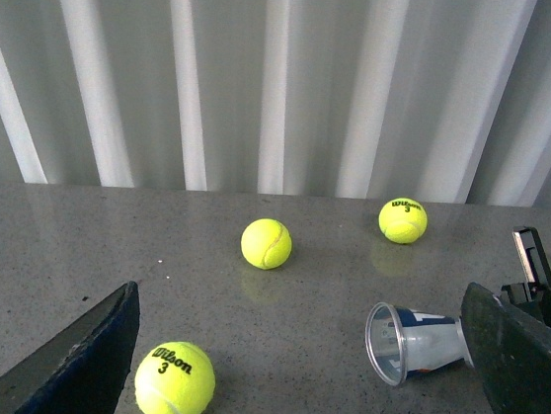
Query: Kindly provide the distance between the point at column 312, row 102 and the point at column 473, row 239. Measure in inches. Digits only.
Result: 13.4
Query: Distance of the point at column 532, row 289 relative to the point at column 183, row 34? Measure in inches. Digits only.
Result: 20.9
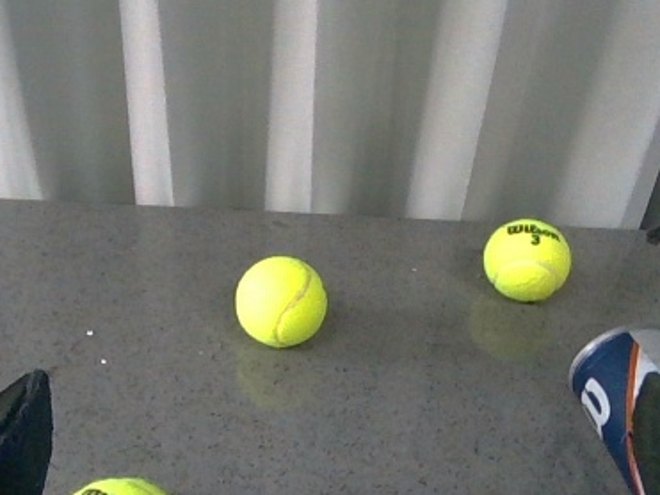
Query: Kindly provide the distance between the point at column 461, row 462 and the point at column 376, row 6. Measure in inches. Digits only.
Result: 15.3
Query: Distance of the point at column 550, row 198 relative to the point at column 458, row 437? Measure in inches. Digits only.
Result: 14.2
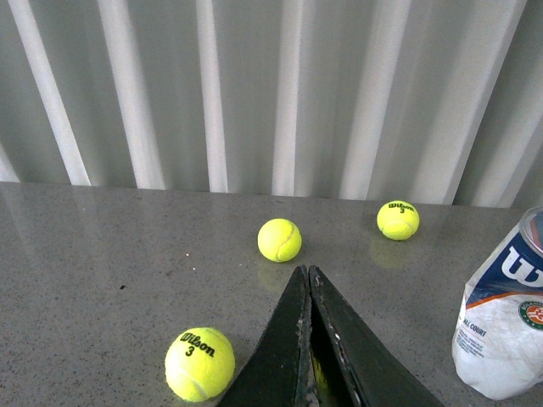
Query: Kindly provide the distance between the point at column 70, row 57 and the point at column 26, row 371. Measure in inches. Digits only.
Result: 19.8
Query: Distance of the point at column 528, row 20 relative to the point at column 422, row 44? Measure in inches. Digits only.
Result: 6.5
